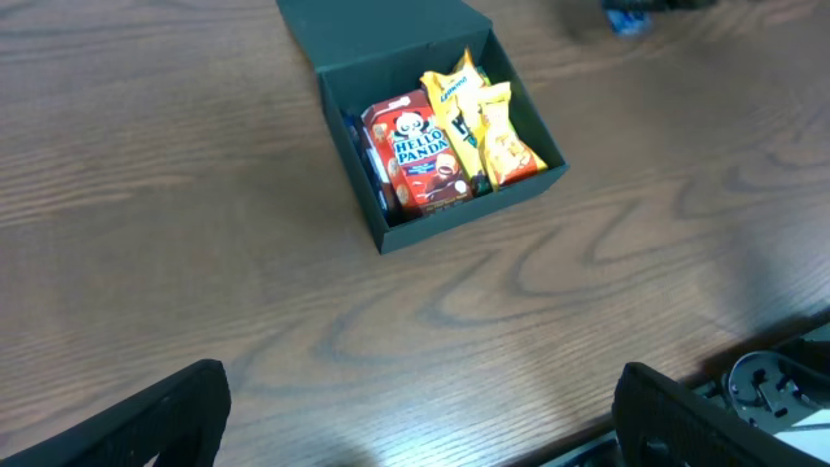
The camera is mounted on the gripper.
If someone meant to list the yellow packet at (511, 161) and the lid at (346, 30) from left to right but mistakenly went right to left, which would they name first, the lid at (346, 30) or the yellow packet at (511, 161)?
Answer:
the yellow packet
With the photo rotated by two full turns, is the yellow packet at (511, 161) to the left or right of the lid at (346, 30)?
Answer:
right
Measuring in pixels up from the bottom edge of the photo, is the yellow packet at (511, 161) at a lesser height than the lid at (346, 30)?
Answer:
yes
Using screen coordinates where y increases downward, is the dy needed to move a cursor from the yellow packet at (511, 161) to the lid at (346, 30) positive or negative?
Answer:
negative
